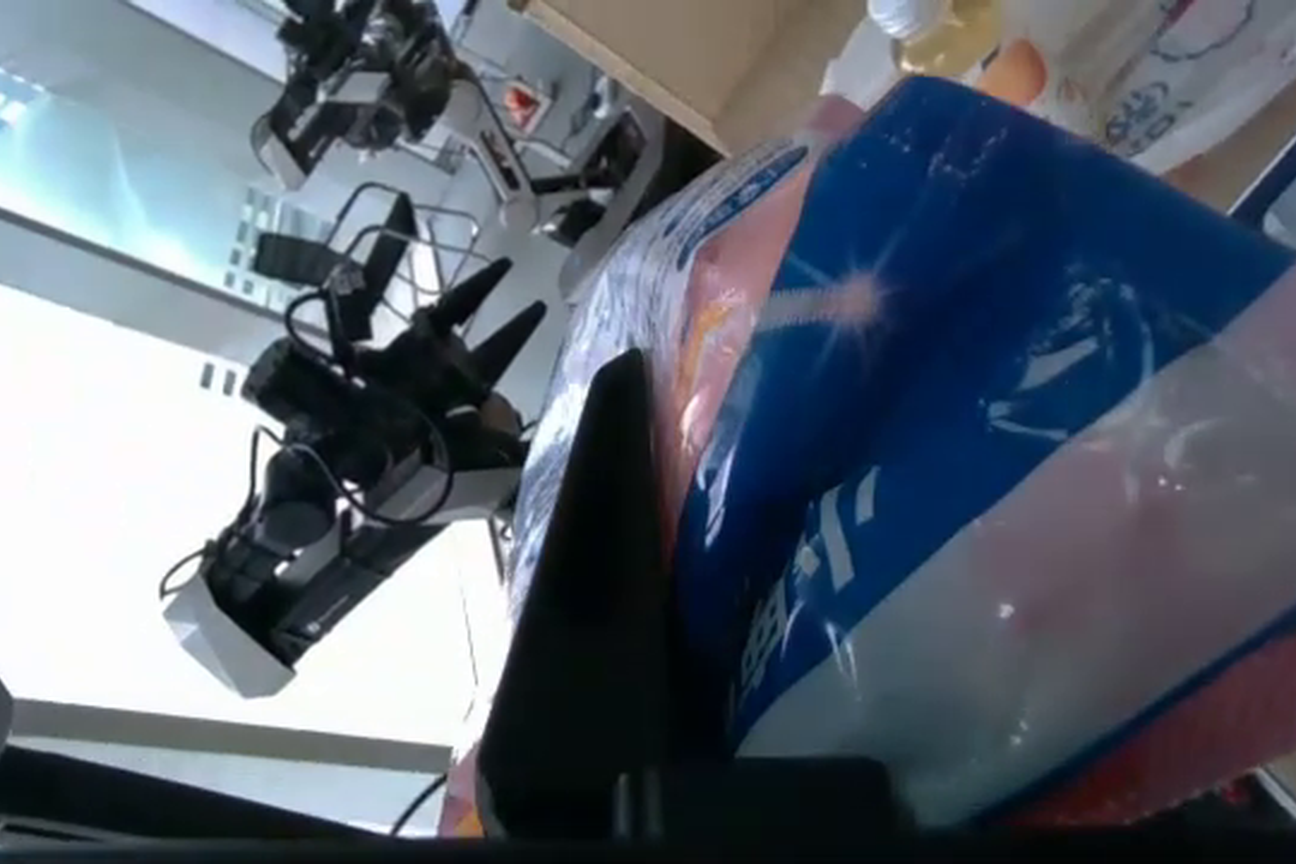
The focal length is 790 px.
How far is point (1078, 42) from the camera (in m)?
0.523
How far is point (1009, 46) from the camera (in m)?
0.443
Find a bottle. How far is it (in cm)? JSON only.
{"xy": [930, 44], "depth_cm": 43.8}
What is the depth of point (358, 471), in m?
0.591
